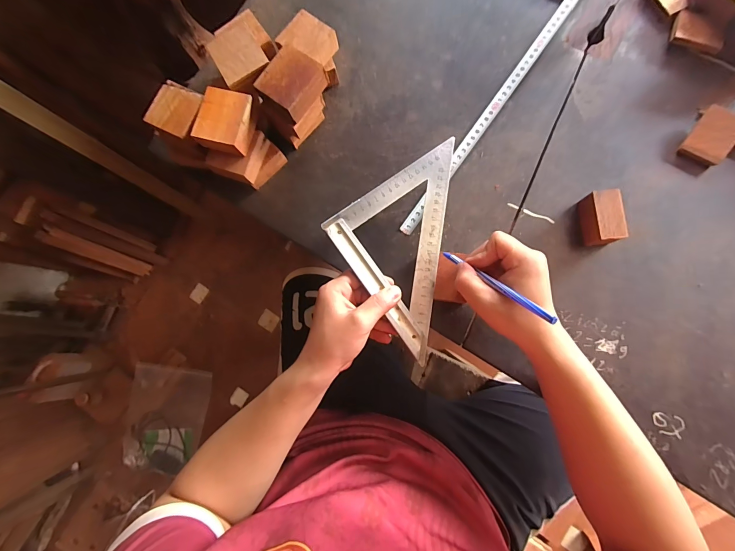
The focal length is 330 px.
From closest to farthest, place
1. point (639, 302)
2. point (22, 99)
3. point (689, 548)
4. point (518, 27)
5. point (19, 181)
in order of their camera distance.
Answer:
1. point (689, 548)
2. point (639, 302)
3. point (518, 27)
4. point (22, 99)
5. point (19, 181)

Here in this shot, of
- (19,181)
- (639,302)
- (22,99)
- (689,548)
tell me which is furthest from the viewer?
(19,181)

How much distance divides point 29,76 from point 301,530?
4.465ft

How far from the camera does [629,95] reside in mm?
409

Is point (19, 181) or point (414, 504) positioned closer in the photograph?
point (414, 504)

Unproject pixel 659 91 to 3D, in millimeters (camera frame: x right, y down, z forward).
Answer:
(360, -227, 407)

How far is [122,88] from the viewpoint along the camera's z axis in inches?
44.80

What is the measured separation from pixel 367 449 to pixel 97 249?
1.333 metres

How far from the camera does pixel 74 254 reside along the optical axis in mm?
1179

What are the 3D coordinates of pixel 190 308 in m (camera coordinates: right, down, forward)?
(-0.716, 0.134, 1.330)

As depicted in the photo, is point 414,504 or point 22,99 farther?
point 22,99

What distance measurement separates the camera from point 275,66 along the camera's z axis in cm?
37.0

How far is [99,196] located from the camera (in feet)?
3.830

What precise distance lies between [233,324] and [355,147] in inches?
42.11

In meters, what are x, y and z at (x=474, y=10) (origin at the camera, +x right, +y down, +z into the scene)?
(0.145, -0.358, 0.445)

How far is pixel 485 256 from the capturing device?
325 mm

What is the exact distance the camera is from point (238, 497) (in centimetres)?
35.1

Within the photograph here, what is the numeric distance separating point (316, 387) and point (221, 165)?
0.280 meters

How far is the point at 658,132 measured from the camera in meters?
0.402

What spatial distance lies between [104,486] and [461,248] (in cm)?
160.2

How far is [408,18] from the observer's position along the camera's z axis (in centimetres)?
45.5

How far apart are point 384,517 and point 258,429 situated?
15.8 cm

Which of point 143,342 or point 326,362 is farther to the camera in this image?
point 143,342
